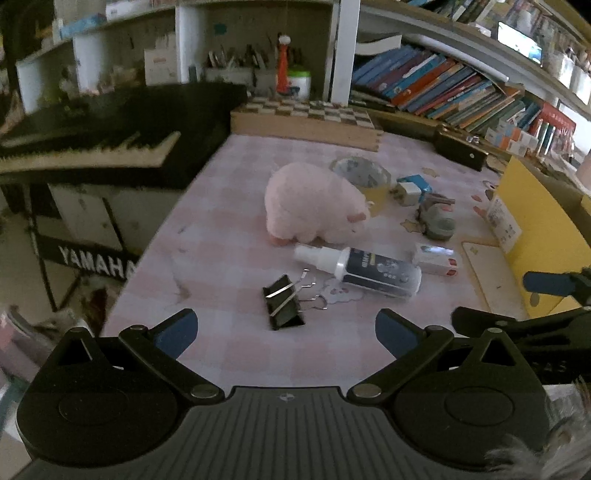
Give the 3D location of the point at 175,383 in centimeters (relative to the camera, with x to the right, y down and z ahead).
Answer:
(-2.9, 3.6, 6.2)

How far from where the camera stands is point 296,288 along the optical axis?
0.806ft

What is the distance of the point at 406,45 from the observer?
0.502m

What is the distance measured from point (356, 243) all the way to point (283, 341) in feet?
0.457

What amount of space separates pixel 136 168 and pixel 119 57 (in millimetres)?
757

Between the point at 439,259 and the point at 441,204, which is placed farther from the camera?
the point at 441,204

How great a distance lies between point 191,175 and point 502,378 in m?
0.414

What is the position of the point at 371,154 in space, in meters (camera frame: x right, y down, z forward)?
(0.158, -0.166, 0.469)

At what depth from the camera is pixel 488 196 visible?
41.7 cm

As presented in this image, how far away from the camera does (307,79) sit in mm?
594

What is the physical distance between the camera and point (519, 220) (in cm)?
26.8

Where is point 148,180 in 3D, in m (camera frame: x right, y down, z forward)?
(-0.216, -0.103, 0.391)

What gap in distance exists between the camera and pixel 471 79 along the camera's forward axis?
507 millimetres

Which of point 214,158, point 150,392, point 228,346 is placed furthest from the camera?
point 214,158

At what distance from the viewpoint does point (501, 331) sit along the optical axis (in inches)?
2.95

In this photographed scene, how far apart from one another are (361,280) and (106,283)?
39.49 inches

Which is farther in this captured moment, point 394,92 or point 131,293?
point 394,92

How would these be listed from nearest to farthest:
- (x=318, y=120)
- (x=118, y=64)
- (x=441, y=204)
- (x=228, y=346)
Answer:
1. (x=228, y=346)
2. (x=441, y=204)
3. (x=318, y=120)
4. (x=118, y=64)

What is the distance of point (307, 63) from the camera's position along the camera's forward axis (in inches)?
27.45

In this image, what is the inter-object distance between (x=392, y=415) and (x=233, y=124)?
52.0cm

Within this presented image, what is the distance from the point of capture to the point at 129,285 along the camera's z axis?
0.761 ft

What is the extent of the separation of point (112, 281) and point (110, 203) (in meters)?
0.299

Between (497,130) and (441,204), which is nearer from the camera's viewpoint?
(441,204)
